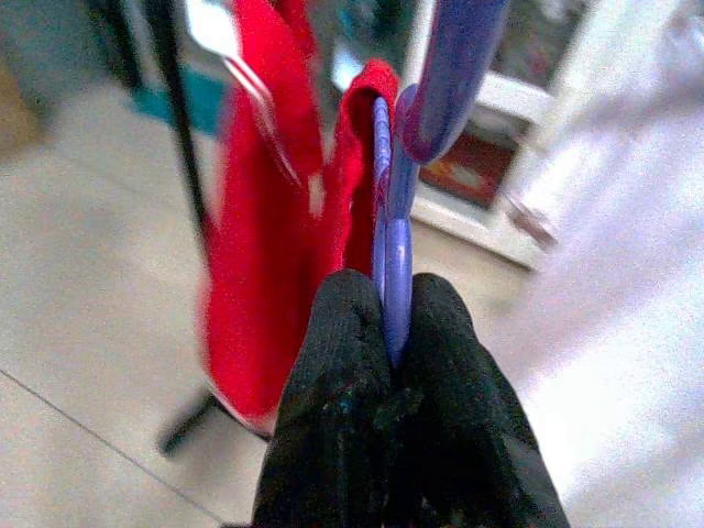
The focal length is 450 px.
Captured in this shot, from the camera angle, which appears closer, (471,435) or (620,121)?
(471,435)

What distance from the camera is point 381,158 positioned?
0.421 ft

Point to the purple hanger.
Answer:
[393, 232]

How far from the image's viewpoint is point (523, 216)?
471 millimetres

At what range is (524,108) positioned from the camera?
0.952 m

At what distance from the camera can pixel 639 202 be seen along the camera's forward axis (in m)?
0.367

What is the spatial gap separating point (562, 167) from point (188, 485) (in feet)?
2.553

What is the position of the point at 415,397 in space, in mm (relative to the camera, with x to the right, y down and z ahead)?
(9, 20, 64)

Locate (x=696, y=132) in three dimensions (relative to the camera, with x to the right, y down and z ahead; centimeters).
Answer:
(25.2, -9.2, 32.4)

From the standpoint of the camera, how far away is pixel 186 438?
0.826 metres

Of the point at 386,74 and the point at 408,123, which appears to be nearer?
the point at 408,123

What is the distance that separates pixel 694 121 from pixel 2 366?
3.724 ft

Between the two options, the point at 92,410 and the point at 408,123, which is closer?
the point at 408,123

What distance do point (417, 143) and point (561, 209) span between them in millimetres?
424

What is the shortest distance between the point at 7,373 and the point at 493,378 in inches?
42.67

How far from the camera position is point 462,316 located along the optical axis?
7.9 cm

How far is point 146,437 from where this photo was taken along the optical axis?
2.705 feet

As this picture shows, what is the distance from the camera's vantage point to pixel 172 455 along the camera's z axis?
807 mm
